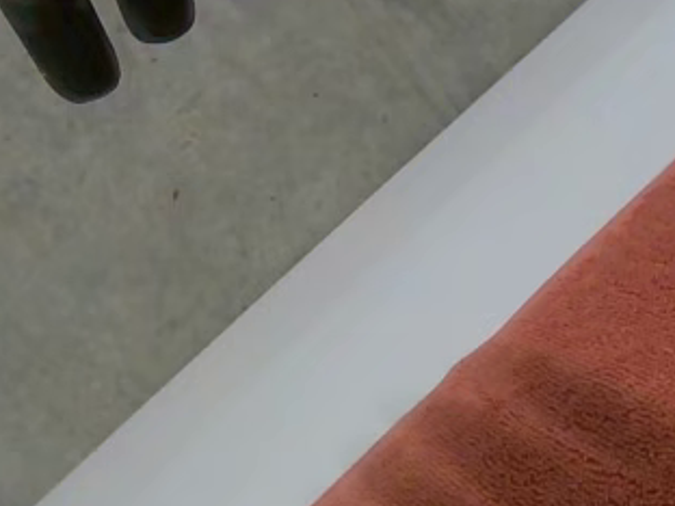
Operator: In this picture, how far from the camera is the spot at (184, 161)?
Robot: 640 mm
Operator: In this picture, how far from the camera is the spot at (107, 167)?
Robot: 627 mm
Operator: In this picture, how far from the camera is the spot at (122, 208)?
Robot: 632 mm
